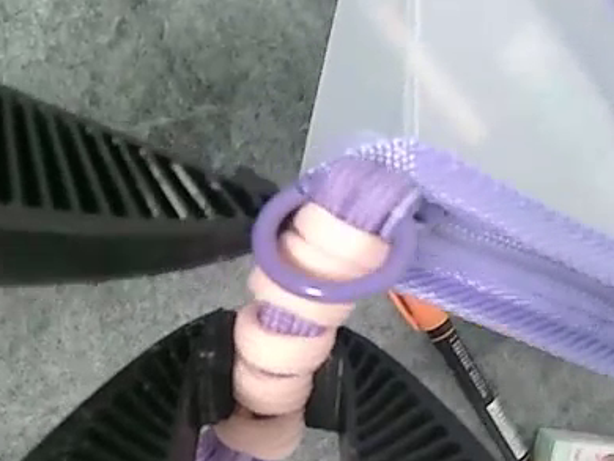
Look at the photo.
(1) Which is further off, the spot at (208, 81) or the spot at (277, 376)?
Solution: The spot at (208, 81).
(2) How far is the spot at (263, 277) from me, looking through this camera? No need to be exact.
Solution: 11 cm.
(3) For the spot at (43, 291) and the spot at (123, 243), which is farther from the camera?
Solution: The spot at (43, 291).
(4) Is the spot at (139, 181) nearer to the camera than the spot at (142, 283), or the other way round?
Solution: The spot at (139, 181).
